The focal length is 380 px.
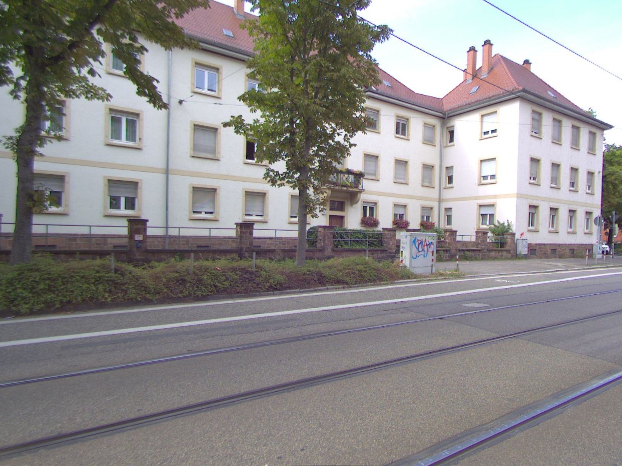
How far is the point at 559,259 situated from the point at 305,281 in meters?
19.5

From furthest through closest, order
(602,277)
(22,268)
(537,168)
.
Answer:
(537,168), (602,277), (22,268)

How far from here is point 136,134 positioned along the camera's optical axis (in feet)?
59.3

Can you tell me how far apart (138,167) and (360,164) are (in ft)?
42.7

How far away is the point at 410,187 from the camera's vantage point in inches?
1066

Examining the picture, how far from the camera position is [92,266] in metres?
8.08

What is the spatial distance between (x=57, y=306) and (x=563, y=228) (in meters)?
30.5

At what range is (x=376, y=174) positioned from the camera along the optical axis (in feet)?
83.4

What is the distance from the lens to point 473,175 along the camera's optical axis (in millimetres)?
26164

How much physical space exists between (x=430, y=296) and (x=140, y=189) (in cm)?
1462

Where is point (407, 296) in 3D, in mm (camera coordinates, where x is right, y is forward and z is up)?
(2165, 8468, -1384)

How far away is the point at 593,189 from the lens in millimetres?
29355

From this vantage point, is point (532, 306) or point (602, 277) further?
point (602, 277)

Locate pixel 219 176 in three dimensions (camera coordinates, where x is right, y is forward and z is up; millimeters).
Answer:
(-4692, 20028, 2803)

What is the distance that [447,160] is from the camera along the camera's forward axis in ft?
92.1

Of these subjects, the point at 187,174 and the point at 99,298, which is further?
the point at 187,174

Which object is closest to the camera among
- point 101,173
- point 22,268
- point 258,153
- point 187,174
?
point 22,268

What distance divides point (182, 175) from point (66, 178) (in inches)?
182

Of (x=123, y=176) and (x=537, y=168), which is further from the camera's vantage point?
(x=537, y=168)

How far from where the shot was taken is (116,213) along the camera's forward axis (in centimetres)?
1771

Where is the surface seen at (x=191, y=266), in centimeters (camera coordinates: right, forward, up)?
(-279, 916, -76)

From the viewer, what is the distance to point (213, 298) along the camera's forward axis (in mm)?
8230

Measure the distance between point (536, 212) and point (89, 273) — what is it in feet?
85.7
